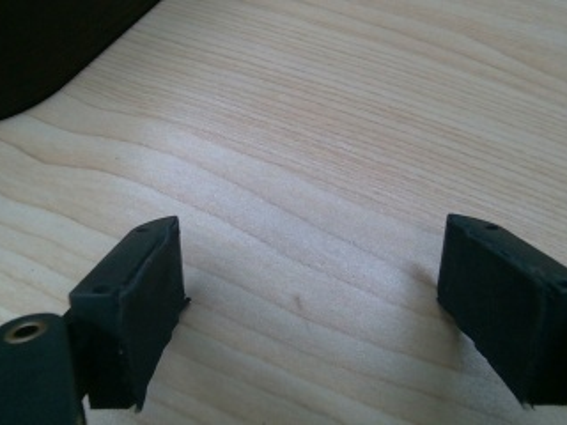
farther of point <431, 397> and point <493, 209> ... point <493, 209>
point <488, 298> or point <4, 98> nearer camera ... point <488, 298>
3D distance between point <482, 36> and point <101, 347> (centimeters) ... 17.8
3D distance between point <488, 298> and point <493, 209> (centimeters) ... 5.5
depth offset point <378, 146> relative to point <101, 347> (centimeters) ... 7.0
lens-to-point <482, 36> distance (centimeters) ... 16.1
